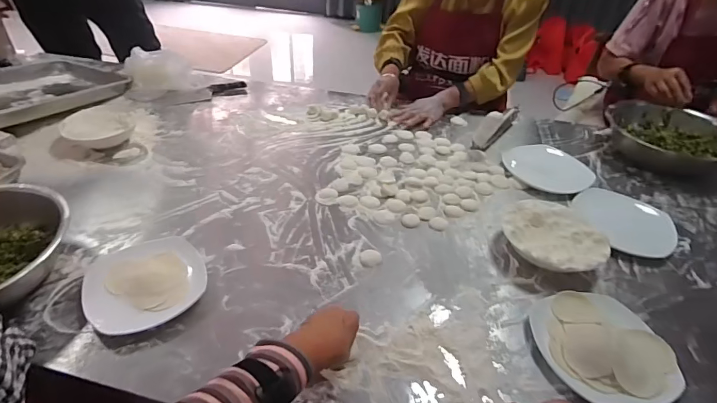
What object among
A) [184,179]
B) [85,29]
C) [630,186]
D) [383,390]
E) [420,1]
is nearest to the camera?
[383,390]

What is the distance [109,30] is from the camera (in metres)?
1.594

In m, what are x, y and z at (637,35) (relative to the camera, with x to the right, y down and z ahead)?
(0.867, -0.519, 1.344)

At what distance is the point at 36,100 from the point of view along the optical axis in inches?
41.05

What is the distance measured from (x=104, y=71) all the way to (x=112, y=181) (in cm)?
62.9

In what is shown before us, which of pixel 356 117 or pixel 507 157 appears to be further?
pixel 356 117

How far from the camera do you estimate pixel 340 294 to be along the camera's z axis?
680mm

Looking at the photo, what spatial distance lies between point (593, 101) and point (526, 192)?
2.778 feet

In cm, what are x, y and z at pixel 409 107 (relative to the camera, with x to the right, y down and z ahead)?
(14.1, -26.4, 117.5)

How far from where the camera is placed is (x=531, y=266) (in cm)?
75.6

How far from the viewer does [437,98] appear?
3.921 feet

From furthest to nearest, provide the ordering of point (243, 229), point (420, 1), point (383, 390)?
1. point (420, 1)
2. point (243, 229)
3. point (383, 390)

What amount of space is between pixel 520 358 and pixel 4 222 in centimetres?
88.1

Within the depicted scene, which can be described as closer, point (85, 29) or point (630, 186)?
point (630, 186)

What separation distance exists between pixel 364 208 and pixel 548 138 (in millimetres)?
631

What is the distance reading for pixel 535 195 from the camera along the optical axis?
3.054 feet

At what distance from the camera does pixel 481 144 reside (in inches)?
40.12

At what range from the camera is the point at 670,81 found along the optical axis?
3.756 ft

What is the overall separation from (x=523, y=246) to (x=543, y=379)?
220mm

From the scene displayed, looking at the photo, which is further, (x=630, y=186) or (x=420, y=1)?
(x=420, y=1)

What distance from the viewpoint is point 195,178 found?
2.921 feet

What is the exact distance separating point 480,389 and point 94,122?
1002 mm

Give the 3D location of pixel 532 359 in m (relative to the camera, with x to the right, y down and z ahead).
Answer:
(0.250, 0.228, 0.616)
